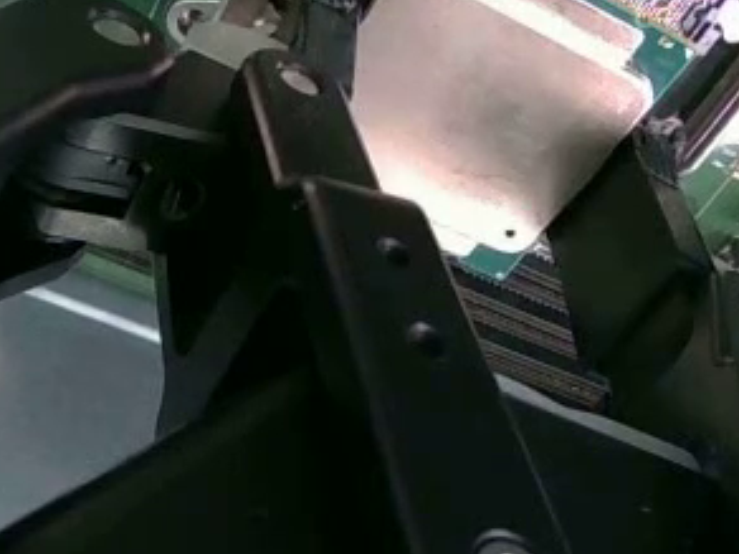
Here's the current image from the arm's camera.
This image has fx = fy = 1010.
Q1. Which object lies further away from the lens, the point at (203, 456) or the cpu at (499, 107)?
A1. The cpu at (499, 107).

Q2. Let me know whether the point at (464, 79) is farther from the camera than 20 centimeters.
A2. No.

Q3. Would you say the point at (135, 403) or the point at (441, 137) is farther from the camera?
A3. The point at (135, 403).

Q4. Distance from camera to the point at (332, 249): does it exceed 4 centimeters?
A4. Yes.

